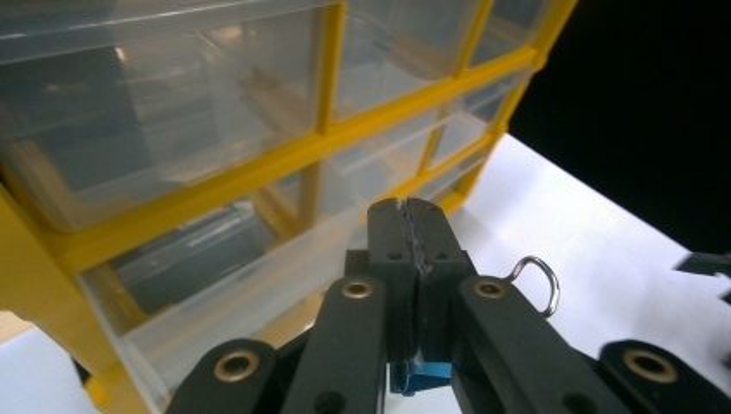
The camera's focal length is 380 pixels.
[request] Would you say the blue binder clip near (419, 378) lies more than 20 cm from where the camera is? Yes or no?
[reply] No.
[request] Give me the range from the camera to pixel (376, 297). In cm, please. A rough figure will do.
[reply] 7 cm from the camera.
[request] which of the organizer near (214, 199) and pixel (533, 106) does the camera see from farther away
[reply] pixel (533, 106)
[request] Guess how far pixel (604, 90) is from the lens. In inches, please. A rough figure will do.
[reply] Somewhere near 37 in.
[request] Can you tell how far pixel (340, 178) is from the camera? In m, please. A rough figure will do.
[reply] It's about 0.21 m away.
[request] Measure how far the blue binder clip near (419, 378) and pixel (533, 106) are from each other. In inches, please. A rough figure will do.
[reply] Best guess: 45 in.
